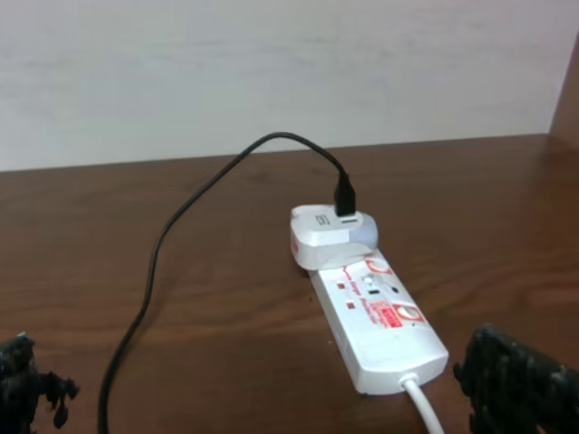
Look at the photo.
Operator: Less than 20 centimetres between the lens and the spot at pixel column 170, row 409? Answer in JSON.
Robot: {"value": false}
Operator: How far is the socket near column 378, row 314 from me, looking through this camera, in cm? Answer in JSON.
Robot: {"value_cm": 31.3}
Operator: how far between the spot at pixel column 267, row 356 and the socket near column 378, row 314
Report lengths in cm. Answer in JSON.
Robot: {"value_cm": 8.6}
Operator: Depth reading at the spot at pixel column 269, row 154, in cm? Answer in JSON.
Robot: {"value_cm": 62.7}
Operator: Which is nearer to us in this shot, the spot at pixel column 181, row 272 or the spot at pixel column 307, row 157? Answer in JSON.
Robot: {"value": "spot at pixel column 181, row 272"}
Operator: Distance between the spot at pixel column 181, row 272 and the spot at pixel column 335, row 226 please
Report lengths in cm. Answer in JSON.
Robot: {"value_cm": 14.9}
